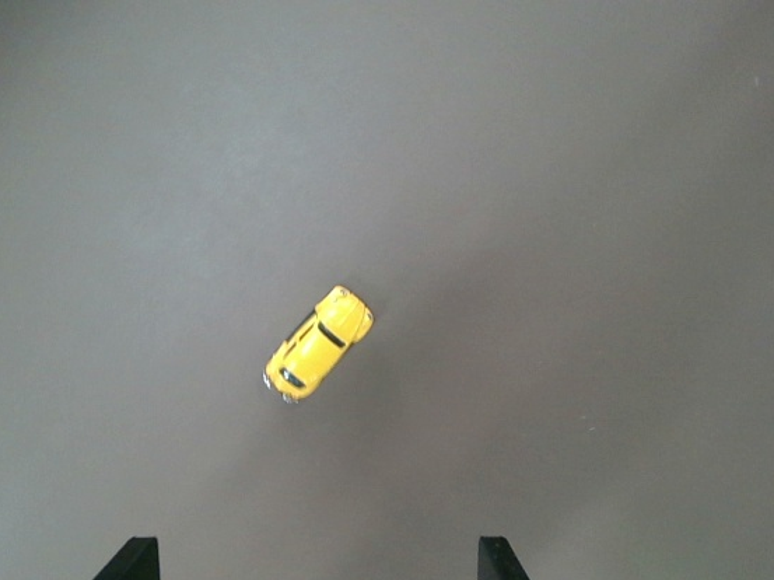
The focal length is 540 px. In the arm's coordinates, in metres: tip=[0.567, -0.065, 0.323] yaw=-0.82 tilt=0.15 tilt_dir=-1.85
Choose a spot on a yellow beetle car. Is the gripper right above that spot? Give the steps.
Yellow beetle car: pixel (339, 322)
Going straight down, the gripper lands at: (313, 339)
Error right in the picture ~ 0.022 m
Error up in the picture ~ 0.012 m
Picture right, in the arm's axes = (cos(yaw), sin(yaw)) = (cos(-0.82), sin(-0.82)) = (0.682, -0.731)
Picture up, in the arm's axes = (-sin(yaw), cos(yaw)) = (0.731, 0.682)
Move = error right * picture right + error up * picture up = 0.022 * (0.682, -0.731) + 0.012 * (0.731, 0.682) = (0.024, -0.008) m
Goal = tip + move = (0.567, -0.065) + (0.024, -0.008) = (0.591, -0.073) m
Distance to move = sqrt(0.024**2 + (-0.008)**2) = 0.025 m
Lined up (within 0.02 m)? 0.025 >= 0.02, so no
